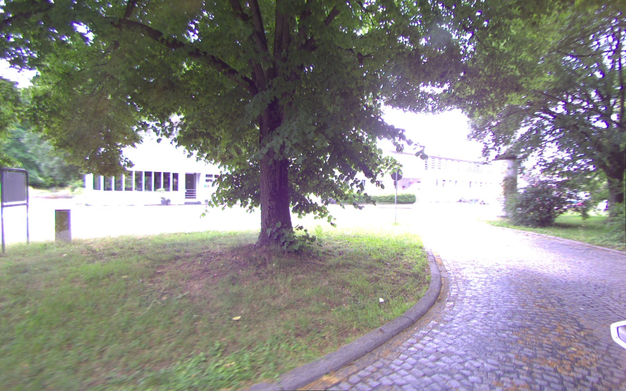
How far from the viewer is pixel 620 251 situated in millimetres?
8820

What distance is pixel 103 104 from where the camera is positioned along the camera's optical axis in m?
6.95

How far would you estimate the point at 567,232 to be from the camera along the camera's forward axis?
1245cm

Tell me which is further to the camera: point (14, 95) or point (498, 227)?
point (498, 227)

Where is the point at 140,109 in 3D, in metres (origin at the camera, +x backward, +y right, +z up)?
(-6.67, -3.65, 1.77)

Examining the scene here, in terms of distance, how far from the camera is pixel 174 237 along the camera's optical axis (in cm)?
895

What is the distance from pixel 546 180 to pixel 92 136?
1773cm

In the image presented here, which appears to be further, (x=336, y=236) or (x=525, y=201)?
(x=525, y=201)

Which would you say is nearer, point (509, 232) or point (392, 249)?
point (392, 249)

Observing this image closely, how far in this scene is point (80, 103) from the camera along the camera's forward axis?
23.7 ft

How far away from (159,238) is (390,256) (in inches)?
237

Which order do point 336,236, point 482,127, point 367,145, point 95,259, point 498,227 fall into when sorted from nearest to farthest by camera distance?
point 95,259 → point 367,145 → point 336,236 → point 498,227 → point 482,127

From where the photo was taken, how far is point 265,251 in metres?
6.17

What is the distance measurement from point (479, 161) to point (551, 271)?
12.6 metres

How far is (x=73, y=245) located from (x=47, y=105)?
10.0ft

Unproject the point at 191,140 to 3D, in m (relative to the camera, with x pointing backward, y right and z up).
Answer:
(-7.02, -2.70, 1.21)

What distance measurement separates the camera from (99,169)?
7001 mm

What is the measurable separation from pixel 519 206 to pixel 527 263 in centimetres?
1085

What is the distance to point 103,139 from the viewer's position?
7445mm

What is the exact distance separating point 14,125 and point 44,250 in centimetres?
262

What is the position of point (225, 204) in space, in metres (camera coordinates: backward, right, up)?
(-7.96, -2.23, -0.15)

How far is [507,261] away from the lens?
750 cm

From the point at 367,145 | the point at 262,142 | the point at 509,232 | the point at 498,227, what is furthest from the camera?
the point at 498,227
